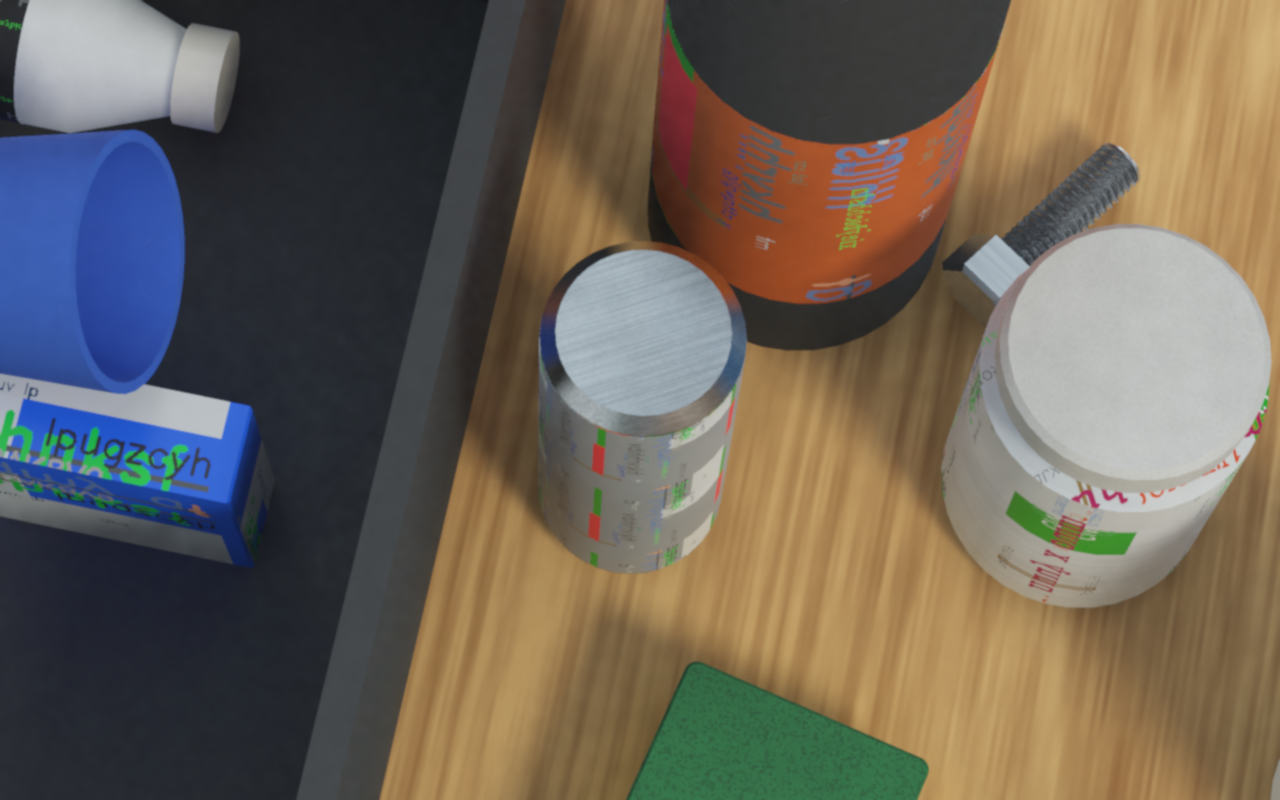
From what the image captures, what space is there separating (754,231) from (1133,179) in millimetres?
145

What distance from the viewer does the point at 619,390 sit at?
35.67 inches

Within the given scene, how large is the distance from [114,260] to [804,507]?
21.5 cm

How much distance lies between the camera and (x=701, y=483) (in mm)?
966

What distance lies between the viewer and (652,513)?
38.22 inches

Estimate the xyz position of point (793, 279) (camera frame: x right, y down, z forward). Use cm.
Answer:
(4.3, -3.4, 99.8)

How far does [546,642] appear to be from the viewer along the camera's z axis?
1.023 meters

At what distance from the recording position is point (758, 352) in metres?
1.053

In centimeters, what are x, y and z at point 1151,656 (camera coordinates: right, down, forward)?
(14.7, 7.4, 102.7)

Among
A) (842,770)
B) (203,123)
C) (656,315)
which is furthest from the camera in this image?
(203,123)

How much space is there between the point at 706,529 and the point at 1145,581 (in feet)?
0.411

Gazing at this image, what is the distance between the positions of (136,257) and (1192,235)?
31.9cm

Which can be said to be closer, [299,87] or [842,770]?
[842,770]

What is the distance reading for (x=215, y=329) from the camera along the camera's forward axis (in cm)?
104.7

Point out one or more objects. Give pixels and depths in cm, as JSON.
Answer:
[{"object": "bolt", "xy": [1038, 230], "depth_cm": 104.8}]

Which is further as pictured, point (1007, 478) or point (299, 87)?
point (299, 87)

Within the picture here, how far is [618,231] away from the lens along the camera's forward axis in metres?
1.064

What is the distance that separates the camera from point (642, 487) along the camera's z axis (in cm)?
94.8
